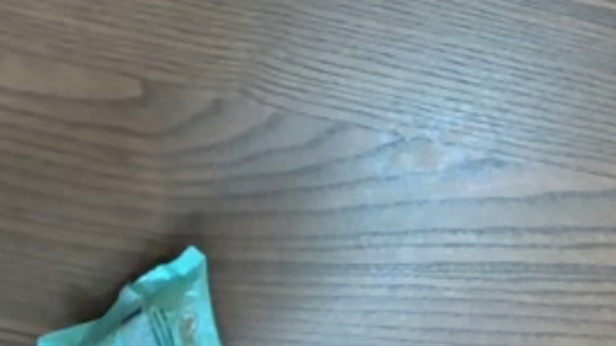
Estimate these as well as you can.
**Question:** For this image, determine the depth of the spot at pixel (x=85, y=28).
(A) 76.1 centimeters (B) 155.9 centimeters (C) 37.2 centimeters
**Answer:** (C)

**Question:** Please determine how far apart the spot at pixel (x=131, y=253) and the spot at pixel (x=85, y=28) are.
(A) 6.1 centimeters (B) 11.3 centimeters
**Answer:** (B)

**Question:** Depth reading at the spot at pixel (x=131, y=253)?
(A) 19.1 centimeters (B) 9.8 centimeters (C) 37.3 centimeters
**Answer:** (C)

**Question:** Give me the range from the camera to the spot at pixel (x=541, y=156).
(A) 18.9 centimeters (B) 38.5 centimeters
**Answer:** (B)

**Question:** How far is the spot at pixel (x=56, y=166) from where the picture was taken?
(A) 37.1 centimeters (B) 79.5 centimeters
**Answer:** (A)

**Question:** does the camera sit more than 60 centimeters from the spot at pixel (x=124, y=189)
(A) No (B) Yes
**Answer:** (A)

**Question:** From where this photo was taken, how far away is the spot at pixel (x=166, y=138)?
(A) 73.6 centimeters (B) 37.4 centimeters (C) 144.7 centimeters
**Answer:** (B)

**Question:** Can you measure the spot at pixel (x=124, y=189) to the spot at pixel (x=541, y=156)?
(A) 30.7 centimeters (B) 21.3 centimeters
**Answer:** (B)

